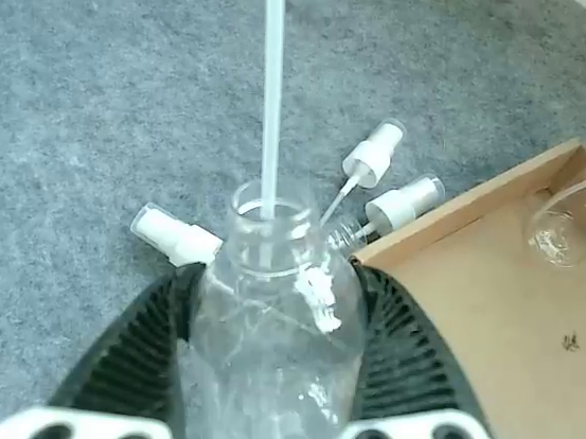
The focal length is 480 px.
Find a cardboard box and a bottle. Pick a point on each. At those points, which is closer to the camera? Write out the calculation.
Cardboard box: pixel (531, 328), depth ≈ 24.3 cm
Bottle: pixel (279, 317), depth ≈ 10.8 cm
Compare the depths: 10.8 < 24.3
Answer: bottle
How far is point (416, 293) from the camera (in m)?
0.245
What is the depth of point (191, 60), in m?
0.311
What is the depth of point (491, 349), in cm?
23.6
